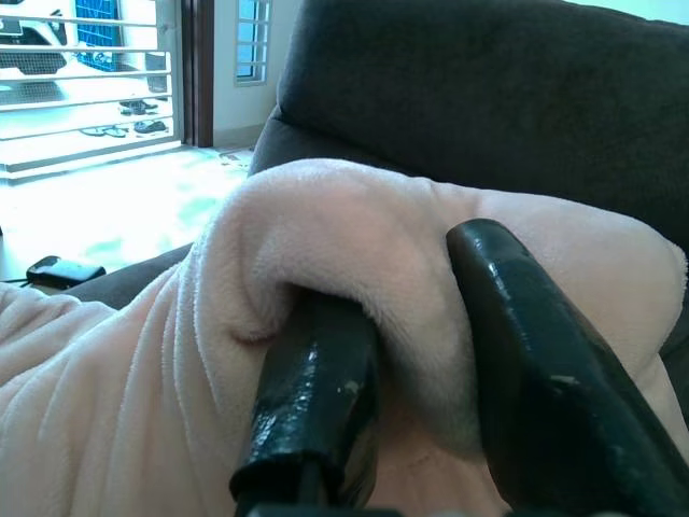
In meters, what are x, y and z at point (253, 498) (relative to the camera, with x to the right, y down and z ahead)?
(-0.012, 0.033, 0.057)

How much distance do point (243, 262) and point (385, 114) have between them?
1.583ft

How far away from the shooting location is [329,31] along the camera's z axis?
21.19 inches

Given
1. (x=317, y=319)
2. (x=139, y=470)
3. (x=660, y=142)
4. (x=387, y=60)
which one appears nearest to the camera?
(x=317, y=319)

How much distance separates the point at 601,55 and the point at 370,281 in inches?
18.55

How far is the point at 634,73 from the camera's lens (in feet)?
1.334

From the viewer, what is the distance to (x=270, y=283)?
0.221 ft

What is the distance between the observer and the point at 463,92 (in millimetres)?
468

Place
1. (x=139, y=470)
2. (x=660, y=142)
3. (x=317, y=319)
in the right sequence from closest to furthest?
1. (x=317, y=319)
2. (x=139, y=470)
3. (x=660, y=142)

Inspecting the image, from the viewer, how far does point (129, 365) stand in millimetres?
109

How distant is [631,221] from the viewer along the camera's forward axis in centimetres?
10.9

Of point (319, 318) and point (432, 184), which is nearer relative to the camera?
point (319, 318)

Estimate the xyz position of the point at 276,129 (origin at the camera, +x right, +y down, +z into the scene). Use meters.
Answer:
(-0.100, -0.174, 0.627)

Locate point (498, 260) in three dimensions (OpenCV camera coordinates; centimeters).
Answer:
(2.5, 0.2, 7.1)

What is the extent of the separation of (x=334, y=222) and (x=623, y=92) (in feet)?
1.500

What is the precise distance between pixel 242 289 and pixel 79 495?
71 millimetres

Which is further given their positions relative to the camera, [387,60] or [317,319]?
[387,60]

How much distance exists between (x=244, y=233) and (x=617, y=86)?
464mm

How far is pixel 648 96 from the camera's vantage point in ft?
1.318

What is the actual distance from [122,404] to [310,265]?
7.1cm

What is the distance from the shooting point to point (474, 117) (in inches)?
18.44

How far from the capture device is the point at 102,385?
0.358ft

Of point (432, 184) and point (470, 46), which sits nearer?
point (432, 184)
